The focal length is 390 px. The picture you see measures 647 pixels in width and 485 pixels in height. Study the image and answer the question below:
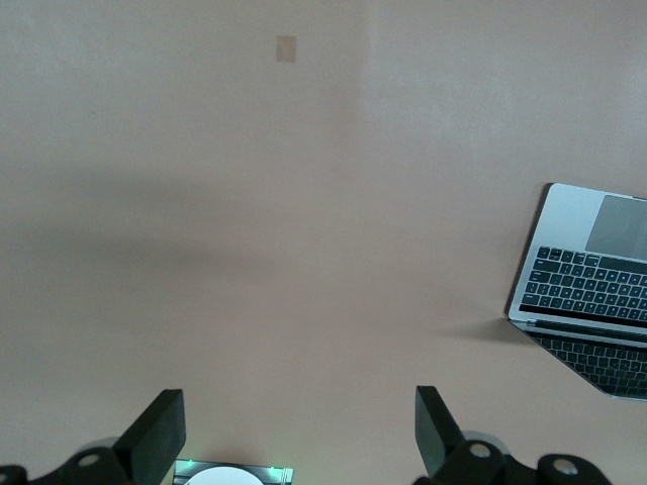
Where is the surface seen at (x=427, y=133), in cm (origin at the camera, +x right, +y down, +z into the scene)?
(13.3, -14.9, 51.6)

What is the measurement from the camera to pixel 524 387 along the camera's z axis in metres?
0.638

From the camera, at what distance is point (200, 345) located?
0.586 meters

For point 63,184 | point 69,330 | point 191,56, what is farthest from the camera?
point 69,330

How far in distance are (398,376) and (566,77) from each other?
48.3cm

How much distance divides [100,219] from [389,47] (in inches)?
17.32

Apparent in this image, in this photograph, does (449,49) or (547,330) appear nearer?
(449,49)

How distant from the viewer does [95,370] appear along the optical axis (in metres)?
0.589

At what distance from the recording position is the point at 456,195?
0.541 m

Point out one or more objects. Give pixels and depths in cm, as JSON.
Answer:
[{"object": "open laptop", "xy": [591, 284], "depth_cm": 58.6}]

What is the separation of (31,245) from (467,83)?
62.1cm

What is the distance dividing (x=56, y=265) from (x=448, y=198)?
0.553m

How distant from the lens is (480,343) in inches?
24.01

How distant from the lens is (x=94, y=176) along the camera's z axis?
20.06 inches

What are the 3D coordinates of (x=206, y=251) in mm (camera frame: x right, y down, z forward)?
(-167, 6, 546)

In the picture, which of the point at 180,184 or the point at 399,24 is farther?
the point at 180,184

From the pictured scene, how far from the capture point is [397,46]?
48.4 centimetres

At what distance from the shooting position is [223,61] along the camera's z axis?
47.9 cm
